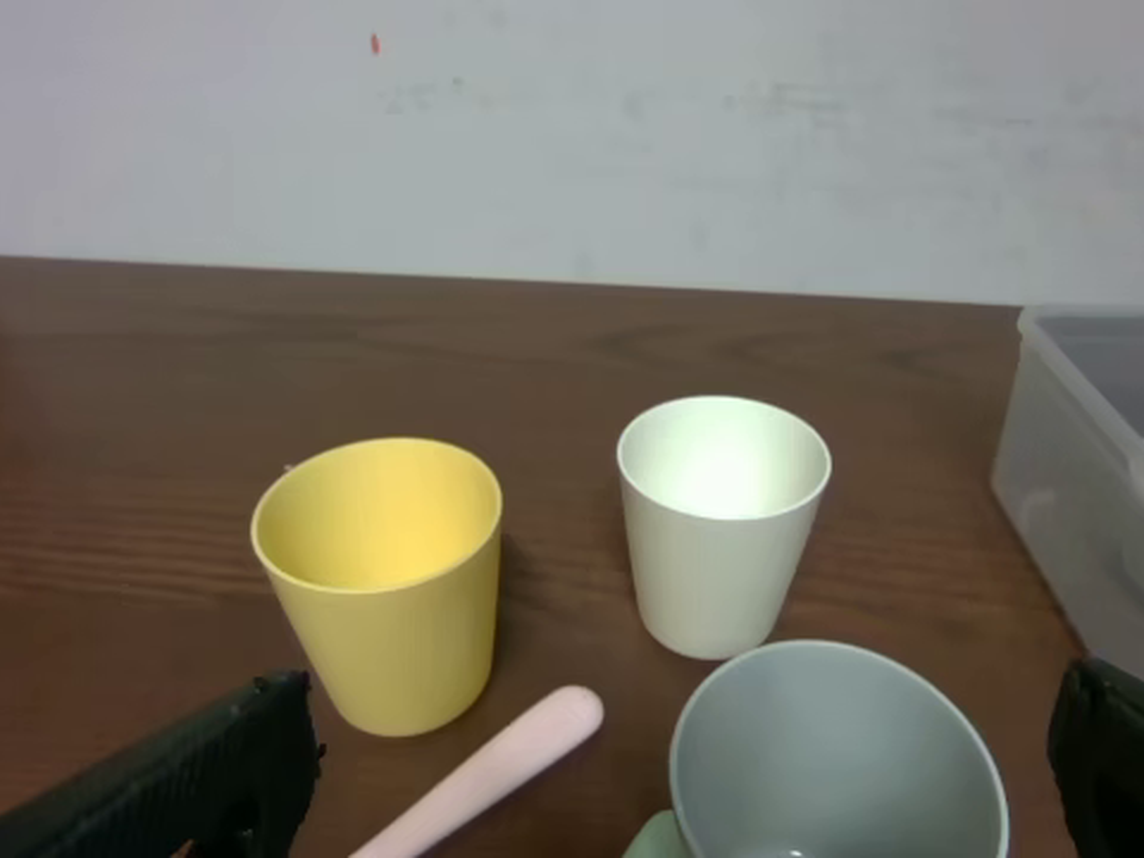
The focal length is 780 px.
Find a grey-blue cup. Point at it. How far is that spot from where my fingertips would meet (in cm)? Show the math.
Where the fingertips would meet: at (660, 705), depth: about 9.5 cm
Grey-blue cup: at (830, 761), depth: about 21.9 cm
Forward = object depth - fingertip depth = 21.9 - 9.5 = 12.4 cm
Right of the fingertips: about 4.7 cm
Down from the fingertips: about 6.0 cm
Straight-line distance = sqrt(forward^2 + right^2 + down^2) = sqrt(12.4^2 + 4.7^2 + 6.0^2) = 14.6 cm
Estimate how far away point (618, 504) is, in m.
0.385
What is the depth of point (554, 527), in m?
0.369
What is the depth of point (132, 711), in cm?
27.4
